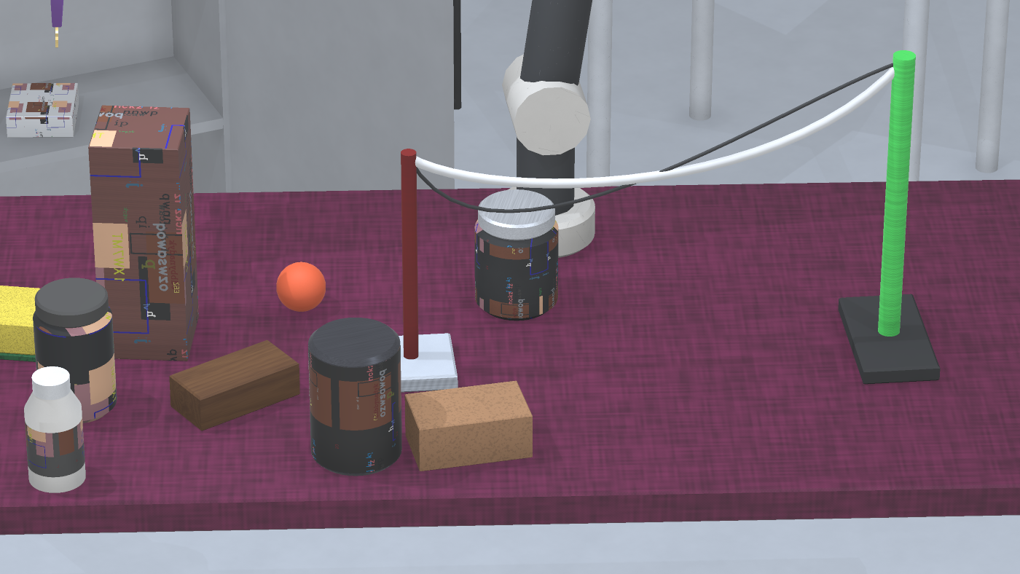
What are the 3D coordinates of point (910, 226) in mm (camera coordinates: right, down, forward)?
(359, -54, 3631)

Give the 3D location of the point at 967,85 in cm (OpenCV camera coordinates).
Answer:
(59.6, -26.2, 527.2)

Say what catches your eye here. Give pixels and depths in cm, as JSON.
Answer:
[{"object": "box", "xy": [468, 425], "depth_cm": 327.0}, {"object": "bottle", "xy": [54, 433], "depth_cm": 322.5}]

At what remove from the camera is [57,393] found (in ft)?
10.55

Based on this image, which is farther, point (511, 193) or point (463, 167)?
point (463, 167)

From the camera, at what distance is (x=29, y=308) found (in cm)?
343.2

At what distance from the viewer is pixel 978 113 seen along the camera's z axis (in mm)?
5204

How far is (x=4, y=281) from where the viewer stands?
3545 mm

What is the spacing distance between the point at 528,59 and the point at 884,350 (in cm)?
40.2

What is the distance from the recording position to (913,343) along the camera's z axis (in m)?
3.43

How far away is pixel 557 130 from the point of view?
3521mm

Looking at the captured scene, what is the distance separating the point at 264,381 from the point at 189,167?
195 millimetres

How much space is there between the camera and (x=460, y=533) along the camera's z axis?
436.8 cm

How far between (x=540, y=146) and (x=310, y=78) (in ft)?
3.49

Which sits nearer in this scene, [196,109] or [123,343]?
[123,343]

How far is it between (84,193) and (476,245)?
4.869 feet

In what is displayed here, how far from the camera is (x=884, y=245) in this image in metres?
3.40
